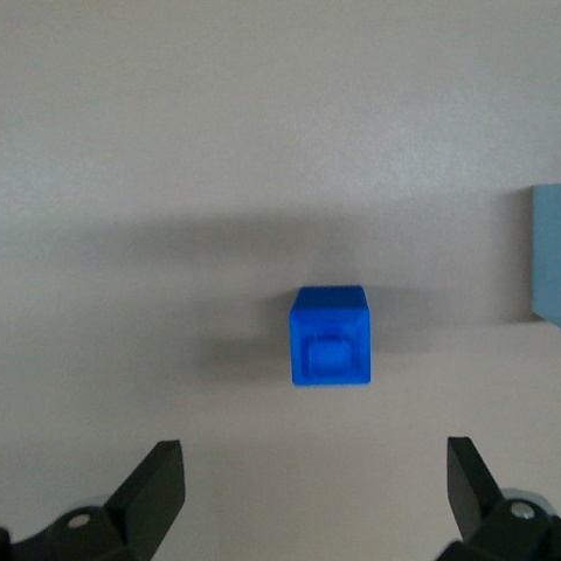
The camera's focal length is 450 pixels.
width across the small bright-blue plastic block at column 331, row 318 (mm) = 44
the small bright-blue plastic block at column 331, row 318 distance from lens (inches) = 9.8
